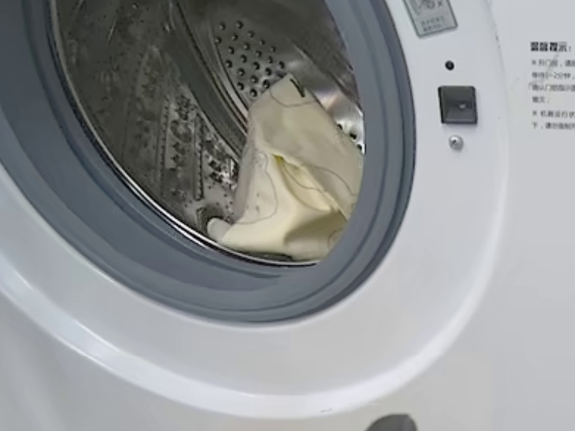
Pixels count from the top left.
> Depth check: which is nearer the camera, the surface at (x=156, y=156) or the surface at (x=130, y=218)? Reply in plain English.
The surface at (x=130, y=218), it seems.
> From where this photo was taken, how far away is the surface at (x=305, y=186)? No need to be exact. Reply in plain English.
It's roughly 61 centimetres from the lens.
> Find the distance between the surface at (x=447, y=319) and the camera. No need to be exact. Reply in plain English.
The camera is 46 centimetres from the surface at (x=447, y=319).
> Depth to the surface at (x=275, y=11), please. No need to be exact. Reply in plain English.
Close to 78 centimetres.
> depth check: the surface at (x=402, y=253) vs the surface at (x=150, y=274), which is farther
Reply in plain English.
Farther: the surface at (x=150, y=274)
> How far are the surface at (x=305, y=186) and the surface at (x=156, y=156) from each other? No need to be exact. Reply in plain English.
It's about 18 centimetres.
